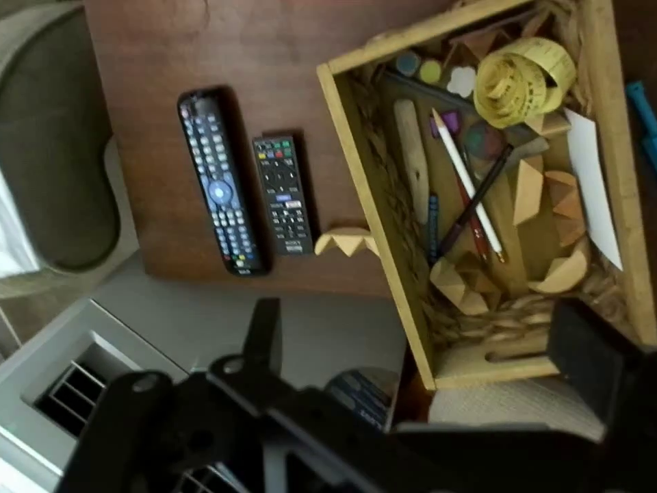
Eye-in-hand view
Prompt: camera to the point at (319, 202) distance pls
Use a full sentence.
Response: The distance from the camera to the point at (319, 202) is 0.553 meters.

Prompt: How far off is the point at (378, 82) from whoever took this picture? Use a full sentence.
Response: The camera is separated from the point at (378, 82) by 0.472 meters.

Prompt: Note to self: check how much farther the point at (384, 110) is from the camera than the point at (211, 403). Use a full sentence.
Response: How much farther the point at (384, 110) is than the point at (211, 403) from the camera: 0.374 meters.

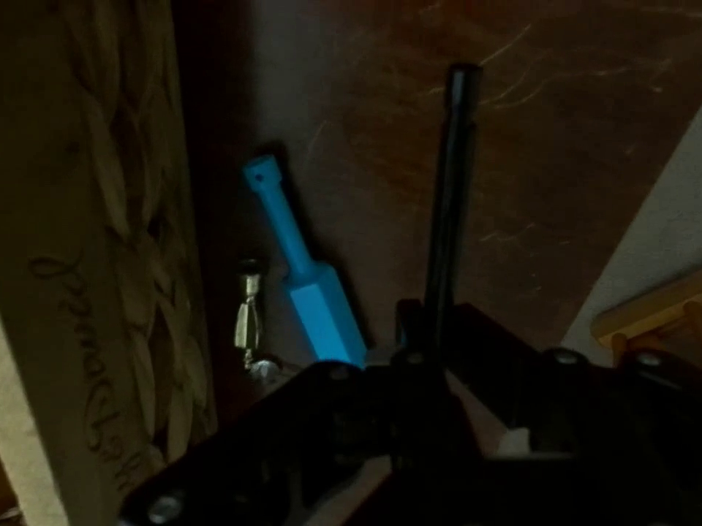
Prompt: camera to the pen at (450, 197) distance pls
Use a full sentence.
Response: The distance from the camera to the pen at (450, 197) is 0.139 meters.

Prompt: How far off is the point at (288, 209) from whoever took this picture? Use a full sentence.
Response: The camera is separated from the point at (288, 209) by 0.221 meters.

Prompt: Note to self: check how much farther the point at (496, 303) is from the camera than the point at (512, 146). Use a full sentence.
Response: How much farther the point at (496, 303) is than the point at (512, 146) from the camera: 0.037 meters.

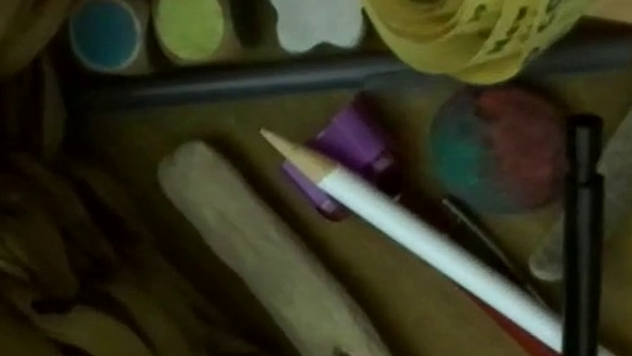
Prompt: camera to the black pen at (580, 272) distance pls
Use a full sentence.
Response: The distance from the camera to the black pen at (580, 272) is 0.211 meters.

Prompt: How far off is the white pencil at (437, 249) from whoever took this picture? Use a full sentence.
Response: The camera is separated from the white pencil at (437, 249) by 0.229 meters.

